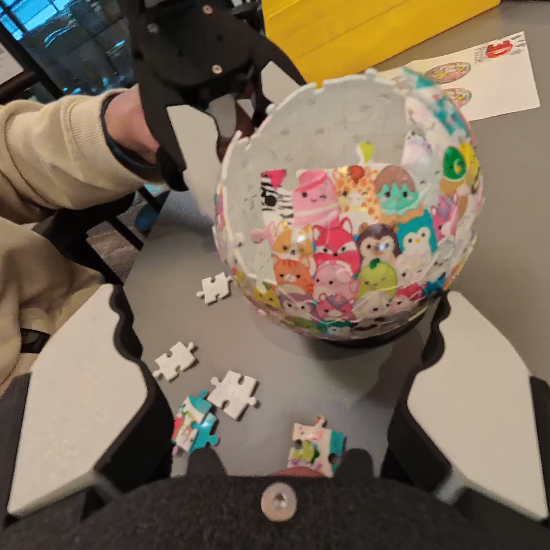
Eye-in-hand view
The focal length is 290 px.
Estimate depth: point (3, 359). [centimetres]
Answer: 29.1 centimetres
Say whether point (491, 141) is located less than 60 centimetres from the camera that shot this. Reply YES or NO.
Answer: YES
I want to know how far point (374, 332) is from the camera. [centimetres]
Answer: 12.0 centimetres
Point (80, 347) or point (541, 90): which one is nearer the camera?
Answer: point (80, 347)
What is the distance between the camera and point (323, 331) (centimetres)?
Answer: 12.0 centimetres
